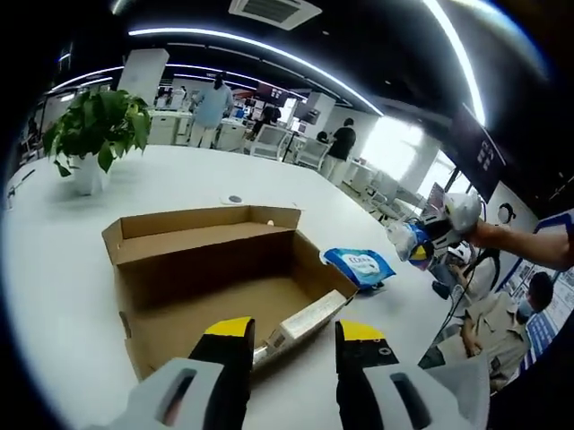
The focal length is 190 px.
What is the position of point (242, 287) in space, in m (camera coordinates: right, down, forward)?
(-0.087, 0.088, 0.294)

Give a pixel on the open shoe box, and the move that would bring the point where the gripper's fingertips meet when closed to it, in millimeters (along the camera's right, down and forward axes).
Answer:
(215, 278), offset (-119, 18, 141)

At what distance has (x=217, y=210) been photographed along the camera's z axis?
1.215ft

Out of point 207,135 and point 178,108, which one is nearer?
point 207,135

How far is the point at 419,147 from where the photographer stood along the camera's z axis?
11.409ft

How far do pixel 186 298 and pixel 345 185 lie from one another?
4.507m

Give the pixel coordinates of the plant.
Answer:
(94,126)

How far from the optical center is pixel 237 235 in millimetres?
278

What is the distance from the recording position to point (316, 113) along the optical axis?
308.9 centimetres

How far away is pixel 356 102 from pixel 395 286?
18.549ft

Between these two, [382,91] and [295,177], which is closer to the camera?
[295,177]

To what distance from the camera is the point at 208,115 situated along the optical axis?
1968 mm

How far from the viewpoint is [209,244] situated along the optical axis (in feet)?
0.735

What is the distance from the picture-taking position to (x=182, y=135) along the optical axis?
254.3 cm

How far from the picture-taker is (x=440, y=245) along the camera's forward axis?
0.296 meters

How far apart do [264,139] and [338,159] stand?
4.902 ft

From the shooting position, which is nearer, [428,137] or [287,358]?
[287,358]

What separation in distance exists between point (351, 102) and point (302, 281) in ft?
19.530

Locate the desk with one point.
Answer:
[54, 269]

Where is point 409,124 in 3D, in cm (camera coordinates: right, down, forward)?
(287.6, -274.3, 354.3)
